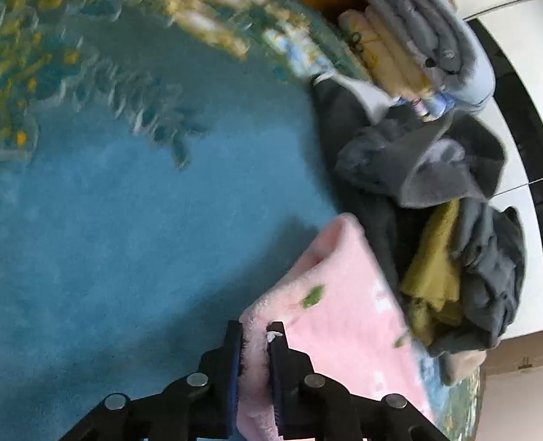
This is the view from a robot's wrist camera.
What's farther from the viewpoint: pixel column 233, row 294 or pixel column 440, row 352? pixel column 440, row 352
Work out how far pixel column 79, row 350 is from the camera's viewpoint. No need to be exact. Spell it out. eight centimetres
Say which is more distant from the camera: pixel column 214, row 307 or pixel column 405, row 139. pixel column 405, row 139
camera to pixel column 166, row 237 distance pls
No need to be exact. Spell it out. thirteen centimetres
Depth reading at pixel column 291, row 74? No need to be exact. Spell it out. thirty-two centimetres
